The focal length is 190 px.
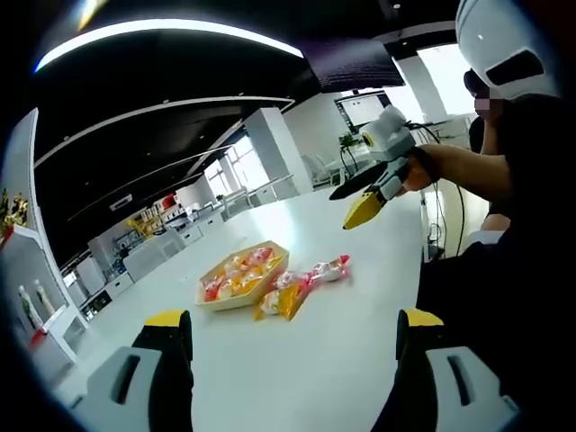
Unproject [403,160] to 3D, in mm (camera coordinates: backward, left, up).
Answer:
(-227, -155, 82)

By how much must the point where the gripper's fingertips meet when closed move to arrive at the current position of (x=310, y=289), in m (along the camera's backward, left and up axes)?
(-0.137, -0.027, -0.052)

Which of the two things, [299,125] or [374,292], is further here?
[299,125]

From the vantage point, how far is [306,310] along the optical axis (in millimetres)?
226

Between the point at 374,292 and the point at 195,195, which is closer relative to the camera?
the point at 374,292

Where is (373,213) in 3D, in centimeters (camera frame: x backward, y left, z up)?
(-22.9, -10.3, 0.6)

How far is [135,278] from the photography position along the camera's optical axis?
792 millimetres

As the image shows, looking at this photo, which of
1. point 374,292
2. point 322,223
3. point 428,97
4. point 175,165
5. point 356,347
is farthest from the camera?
point 175,165

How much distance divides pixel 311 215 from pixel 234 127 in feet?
16.208

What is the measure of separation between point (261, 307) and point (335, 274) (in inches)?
4.45

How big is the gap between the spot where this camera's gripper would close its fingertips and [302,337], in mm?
103

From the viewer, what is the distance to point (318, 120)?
4515mm

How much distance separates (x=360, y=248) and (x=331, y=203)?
0.337 meters

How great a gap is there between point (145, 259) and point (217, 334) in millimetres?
1038

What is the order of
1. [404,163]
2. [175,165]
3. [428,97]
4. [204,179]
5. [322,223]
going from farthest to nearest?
[204,179] > [175,165] > [428,97] > [322,223] > [404,163]

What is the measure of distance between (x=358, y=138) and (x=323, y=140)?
4.192 m

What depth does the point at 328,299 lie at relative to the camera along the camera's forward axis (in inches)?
9.01

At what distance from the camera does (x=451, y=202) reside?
149.8 centimetres

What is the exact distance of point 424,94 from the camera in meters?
2.754

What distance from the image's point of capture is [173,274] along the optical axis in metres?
0.619

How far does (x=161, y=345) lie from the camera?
5.4 centimetres

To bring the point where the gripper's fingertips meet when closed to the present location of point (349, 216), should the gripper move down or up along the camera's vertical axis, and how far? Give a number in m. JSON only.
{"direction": "up", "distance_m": 0.053}

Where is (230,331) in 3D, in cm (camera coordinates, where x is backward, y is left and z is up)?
(-23.2, 9.2, -16.6)

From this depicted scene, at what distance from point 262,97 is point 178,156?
9.086ft

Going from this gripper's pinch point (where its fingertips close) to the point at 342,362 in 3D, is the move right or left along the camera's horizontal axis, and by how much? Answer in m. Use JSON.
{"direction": "right", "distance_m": 0.048}

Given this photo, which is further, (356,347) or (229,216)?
(229,216)

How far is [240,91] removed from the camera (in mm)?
3064
